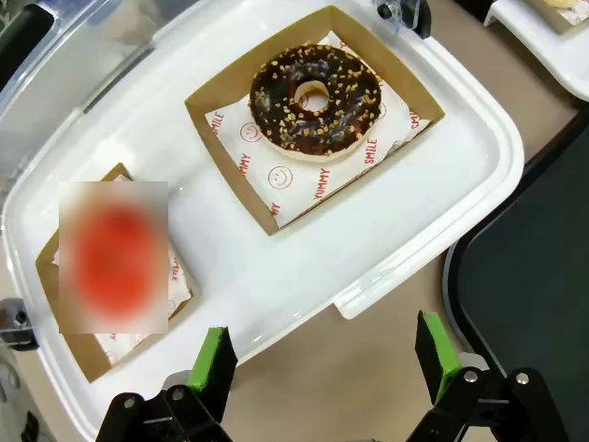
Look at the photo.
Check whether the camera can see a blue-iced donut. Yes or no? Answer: No
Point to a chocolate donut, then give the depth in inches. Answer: (314, 100), 9.7 inches
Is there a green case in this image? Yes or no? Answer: No
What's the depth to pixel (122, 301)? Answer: Approx. 9.3 inches
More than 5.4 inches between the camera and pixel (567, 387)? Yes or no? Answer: Yes
